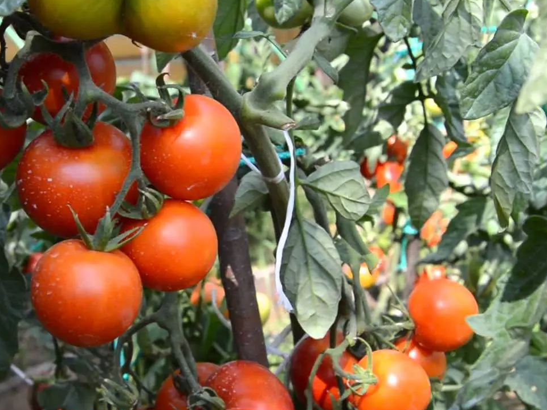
Q1. From where this photo was taken, how far away is the white string near (286,227)?
A1. About 66.3 centimeters

Q2. Check whether the distance from the camera to the surface at (98,224) is below 120 centimeters. Answer yes or no.
A2. Yes

Q3. Estimate the camera's range to the surface at (345,192).
A3. About 66.9 centimeters

Q4. How far does the camera sit from the surface at (49,188)?
A4. About 56.7 centimeters

Q5. quick q: the surface at (302,283) under 38 centimeters from the cam? Answer yes or no.
A5. No

